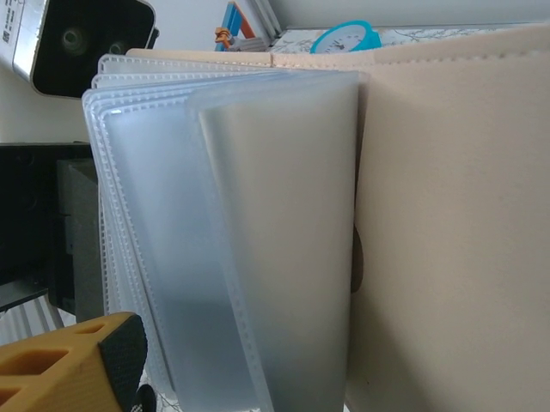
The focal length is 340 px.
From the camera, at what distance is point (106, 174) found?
85 millimetres

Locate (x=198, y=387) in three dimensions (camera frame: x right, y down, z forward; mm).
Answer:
(-24, 57, 106)

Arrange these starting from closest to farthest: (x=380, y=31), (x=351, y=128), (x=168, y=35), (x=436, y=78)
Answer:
(x=436, y=78) → (x=351, y=128) → (x=380, y=31) → (x=168, y=35)

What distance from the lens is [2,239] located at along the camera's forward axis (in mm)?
115

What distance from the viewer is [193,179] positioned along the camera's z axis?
0.086m

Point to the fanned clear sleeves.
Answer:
[224,241]

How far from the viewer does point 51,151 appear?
0.121m

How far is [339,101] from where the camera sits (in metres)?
0.084

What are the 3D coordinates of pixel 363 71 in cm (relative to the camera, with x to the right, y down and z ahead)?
(2.1, -3.3, 8.2)

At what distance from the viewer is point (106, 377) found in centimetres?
7.4

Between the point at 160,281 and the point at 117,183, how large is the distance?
0.095 ft

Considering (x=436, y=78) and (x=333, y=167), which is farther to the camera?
(x=333, y=167)

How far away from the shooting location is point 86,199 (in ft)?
0.361

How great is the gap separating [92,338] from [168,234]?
0.029 m

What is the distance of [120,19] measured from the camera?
0.427ft

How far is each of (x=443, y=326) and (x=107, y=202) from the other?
0.280ft

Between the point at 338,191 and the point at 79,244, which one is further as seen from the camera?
the point at 79,244

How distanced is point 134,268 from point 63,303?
0.067m
